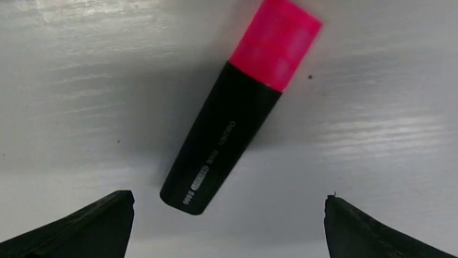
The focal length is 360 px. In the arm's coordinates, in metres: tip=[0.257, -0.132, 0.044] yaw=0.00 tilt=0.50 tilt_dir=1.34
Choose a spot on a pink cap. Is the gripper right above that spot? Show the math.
Pink cap: at (276, 40)
Going straight down, the gripper lands at: (222, 179)
Error right in the picture ≈ 0.022 m
Error up in the picture ≈ 0.062 m
Picture right, in the arm's axes = (cos(yaw), sin(yaw)) = (cos(0.00), sin(0.00)) = (1.000, 0.000)
Picture up, in the arm's axes = (-sin(yaw), cos(yaw)) = (0.000, 1.000)
Move = error right × picture right + error up × picture up = 0.022 × (1.000, 0.000) + 0.062 × (0.000, 1.000) = (0.022, 0.062) m
Goal = tip + move = (0.257, -0.132) + (0.022, 0.062) = (0.279, -0.070) m
Distance to move = √(0.022² + 0.062²) = 0.066 m
Lined up (within 0.02 m)? 0.066 ≥ 0.02, so no
